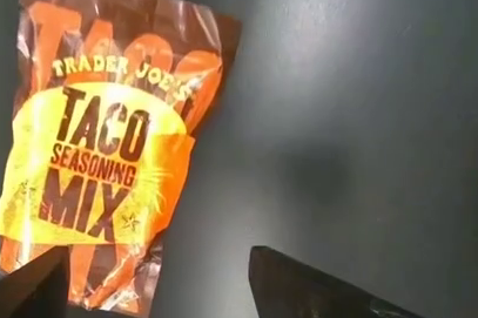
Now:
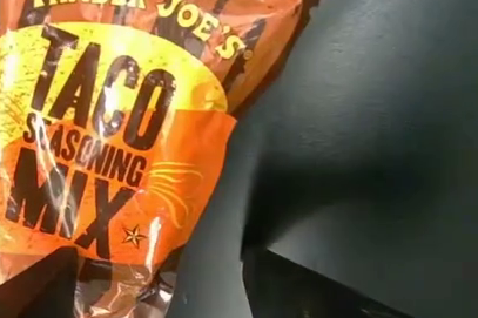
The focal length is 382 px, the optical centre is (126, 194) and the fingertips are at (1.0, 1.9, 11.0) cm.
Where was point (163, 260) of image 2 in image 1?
[152, 239]
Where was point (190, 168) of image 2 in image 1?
[165, 172]
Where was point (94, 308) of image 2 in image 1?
[105, 280]
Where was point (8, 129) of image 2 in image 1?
[40, 156]
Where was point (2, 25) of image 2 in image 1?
[34, 87]
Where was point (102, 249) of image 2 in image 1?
[109, 234]
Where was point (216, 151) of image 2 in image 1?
[183, 160]
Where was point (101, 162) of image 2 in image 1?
[105, 172]
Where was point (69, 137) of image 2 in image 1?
[83, 157]
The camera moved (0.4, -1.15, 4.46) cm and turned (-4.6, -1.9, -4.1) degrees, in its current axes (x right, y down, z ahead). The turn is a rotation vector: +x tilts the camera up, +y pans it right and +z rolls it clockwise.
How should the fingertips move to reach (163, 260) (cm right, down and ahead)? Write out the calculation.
Match in image 1: (152, 239)
Lens distortion: small
With the camera's turn undone = (152, 239) rotated by (4.6, 1.9, 4.1) degrees = (162, 210)
Parallax in y = 210 - 260 = -50 px
Pixels from centre = 210 - 194 = 16 px
Depth = (focal length * move down - pixels from centre * move ahead) / parallax = (382 * (-1.15) - 16 * 4.46) / (-50) = (-439.3 - 71.36) / (-50) = -510.66 / (-50) = 10.2 cm
Right of the camera = (x - centre x) * depth / focal length = (163 - 126) * 10.2 / 382 = 1.0 cm
Down from the camera = (y - centre y) * depth / focal length = (260 - 194) * 10.2 / 382 = 1.8 cm
Offset = (right, down, depth) - fingertips = (1.0, 1.8, 10.2) - (1.0, 1.9, 11.0) = (0.0, -0.1, -0.8) cm
Would the fingertips close on that exact spot? yes
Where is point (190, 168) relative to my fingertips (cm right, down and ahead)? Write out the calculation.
Match in image 1: (165, 172)
Lens distortion: small
With the camera's turn undone = (165, 172) rotated by (4.6, 1.9, 4.1) degrees = (181, 144)
Parallax in y = 144 - 168 = -24 px
Pixels from centre = 144 - 194 = -50 px
Depth = (focal length * move down - pixels from centre * move ahead) / parallax = (382 * (-1.15) - (-50) * 4.46) / (-24) = (-439.3 - (-223)) / (-24) = -216.3 / (-24) = 9.0 cm
Right of the camera = (x - centre x) * depth / focal length = (190 - 126) * 9.0 / 382 = 1.5 cm
Down from the camera = (y - centre y) * depth / focal length = (168 - 194) * 9.0 / 382 = -0.6 cm
Offset = (right, down, depth) - fingertips = (1.5, -0.6, 9.0) - (1.0, 1.9, 11.0) = (0.5, -2.5, -2.0) cm
Would the fingertips close on that exact spot? no
